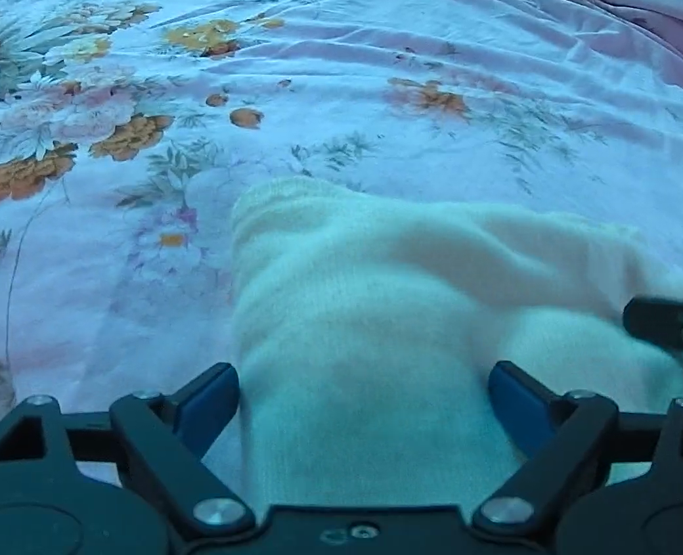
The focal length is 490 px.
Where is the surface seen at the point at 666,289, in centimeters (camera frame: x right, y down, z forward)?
(14.5, 0.7, 18.4)

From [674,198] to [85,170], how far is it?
37.6cm

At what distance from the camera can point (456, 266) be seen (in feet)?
0.55

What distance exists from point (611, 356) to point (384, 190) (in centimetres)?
13.8

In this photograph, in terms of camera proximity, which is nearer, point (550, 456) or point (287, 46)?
point (550, 456)

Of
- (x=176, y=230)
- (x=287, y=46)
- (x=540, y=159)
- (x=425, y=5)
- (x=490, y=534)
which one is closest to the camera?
(x=490, y=534)

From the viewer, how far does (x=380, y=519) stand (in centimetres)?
6.2

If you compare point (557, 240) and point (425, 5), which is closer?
point (557, 240)

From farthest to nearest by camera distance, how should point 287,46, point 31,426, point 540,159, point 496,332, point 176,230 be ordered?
1. point 287,46
2. point 540,159
3. point 176,230
4. point 496,332
5. point 31,426

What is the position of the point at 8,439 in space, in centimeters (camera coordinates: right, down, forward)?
(-6.6, 3.3, 7.7)

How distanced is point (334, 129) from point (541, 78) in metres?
0.21

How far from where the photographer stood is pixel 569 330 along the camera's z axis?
167 mm

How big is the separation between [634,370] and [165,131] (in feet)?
0.89

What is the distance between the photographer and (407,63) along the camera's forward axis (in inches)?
13.82

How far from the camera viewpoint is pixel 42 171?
23.1 centimetres

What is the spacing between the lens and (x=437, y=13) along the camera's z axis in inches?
17.79

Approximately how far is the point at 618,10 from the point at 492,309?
55.4 cm

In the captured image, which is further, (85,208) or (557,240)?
(85,208)

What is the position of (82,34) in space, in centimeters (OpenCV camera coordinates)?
(-23.8, -21.5, 35.6)

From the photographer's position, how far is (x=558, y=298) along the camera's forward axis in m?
0.18

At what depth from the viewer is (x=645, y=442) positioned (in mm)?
82

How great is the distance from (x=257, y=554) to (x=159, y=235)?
0.18m

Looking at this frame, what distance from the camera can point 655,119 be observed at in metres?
0.36
